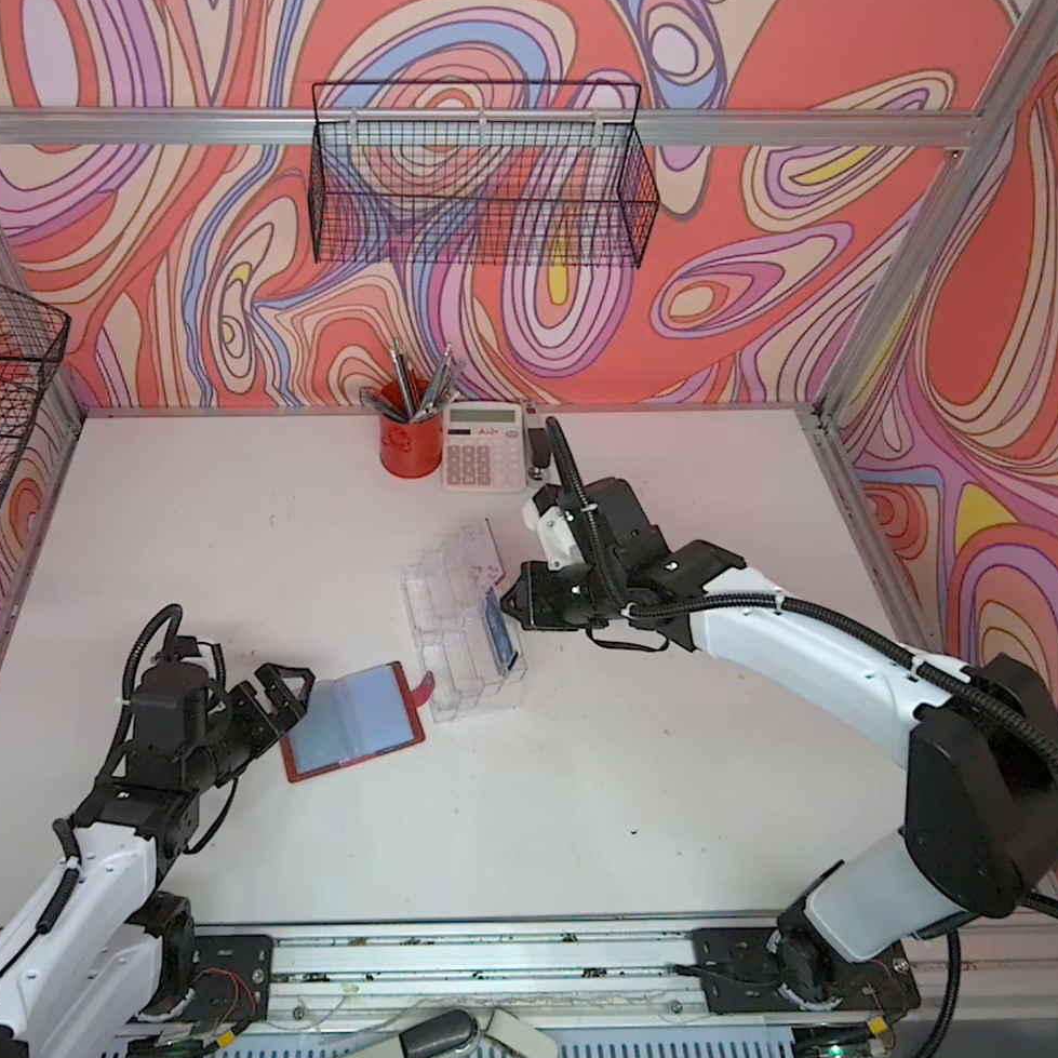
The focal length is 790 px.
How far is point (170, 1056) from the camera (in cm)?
71.7
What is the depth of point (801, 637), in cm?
54.1
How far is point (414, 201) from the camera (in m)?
1.05
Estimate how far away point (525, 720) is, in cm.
91.8
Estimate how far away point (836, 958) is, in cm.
64.1
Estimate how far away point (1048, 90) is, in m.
0.86
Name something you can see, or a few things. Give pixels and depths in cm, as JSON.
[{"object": "white pink calculator", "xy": [484, 441], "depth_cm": 117.7}, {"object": "white VIP card", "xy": [458, 535], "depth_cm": 97.7}, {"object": "grey handheld device", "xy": [436, 1040], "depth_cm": 66.9}, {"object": "red pen cup", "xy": [409, 450], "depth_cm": 111.5}]
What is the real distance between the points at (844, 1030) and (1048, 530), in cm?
54.3
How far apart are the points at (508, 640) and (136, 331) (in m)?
0.71
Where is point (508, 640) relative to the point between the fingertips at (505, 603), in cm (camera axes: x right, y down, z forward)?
0.2, 3.7, -1.6
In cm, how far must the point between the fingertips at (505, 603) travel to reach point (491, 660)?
7.5
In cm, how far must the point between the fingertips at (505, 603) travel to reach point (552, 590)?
11.2
